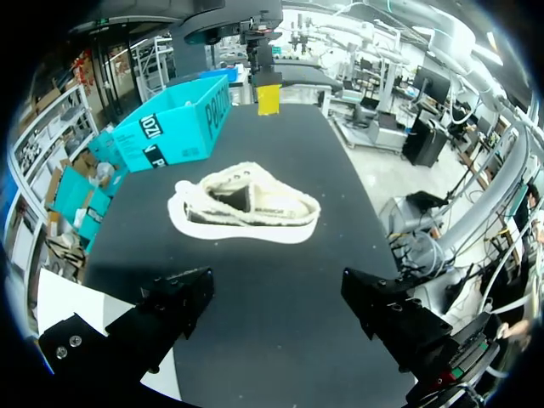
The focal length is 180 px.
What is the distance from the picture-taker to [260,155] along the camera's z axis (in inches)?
17.32

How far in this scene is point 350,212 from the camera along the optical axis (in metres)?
0.33

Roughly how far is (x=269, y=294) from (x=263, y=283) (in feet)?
0.06

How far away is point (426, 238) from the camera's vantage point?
0.73 meters

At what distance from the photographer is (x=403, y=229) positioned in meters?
0.84

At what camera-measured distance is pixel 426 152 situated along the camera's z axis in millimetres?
1519

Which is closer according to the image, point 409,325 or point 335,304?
point 409,325

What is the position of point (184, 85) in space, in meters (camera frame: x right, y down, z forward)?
(-0.386, -0.518, 0.546)

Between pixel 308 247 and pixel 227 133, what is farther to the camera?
pixel 227 133

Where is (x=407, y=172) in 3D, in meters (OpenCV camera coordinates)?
(1.449, -0.401, 1.585)

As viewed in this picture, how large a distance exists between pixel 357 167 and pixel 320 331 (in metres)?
1.61

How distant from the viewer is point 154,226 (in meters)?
0.31

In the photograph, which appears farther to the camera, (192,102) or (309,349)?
(192,102)

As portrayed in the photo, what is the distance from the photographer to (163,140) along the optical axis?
362mm

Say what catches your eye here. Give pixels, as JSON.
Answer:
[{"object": "sneaker", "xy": [247, 208]}]

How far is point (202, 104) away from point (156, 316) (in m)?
0.44

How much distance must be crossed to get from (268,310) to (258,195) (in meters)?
0.18

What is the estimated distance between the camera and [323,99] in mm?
1208
